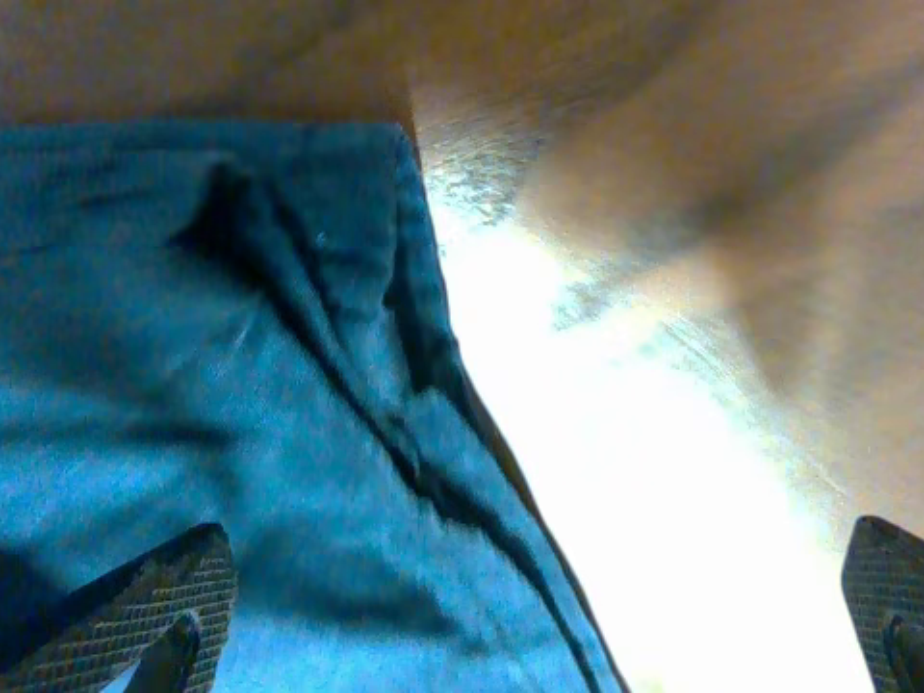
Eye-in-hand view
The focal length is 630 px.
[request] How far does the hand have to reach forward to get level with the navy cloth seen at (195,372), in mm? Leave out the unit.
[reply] 19
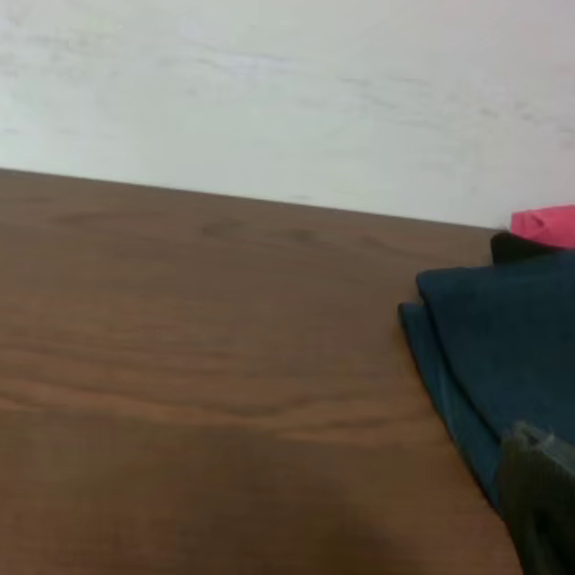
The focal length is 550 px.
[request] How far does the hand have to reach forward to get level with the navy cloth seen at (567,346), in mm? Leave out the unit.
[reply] 253
